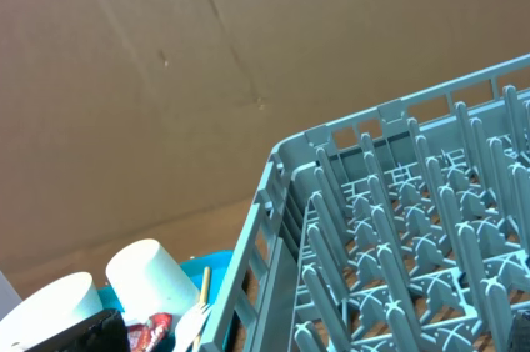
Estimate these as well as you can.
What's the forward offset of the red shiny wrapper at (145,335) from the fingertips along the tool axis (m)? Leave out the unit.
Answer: 0.216
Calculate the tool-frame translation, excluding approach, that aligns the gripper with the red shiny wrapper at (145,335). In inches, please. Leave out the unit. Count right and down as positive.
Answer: -6.5, 8.6
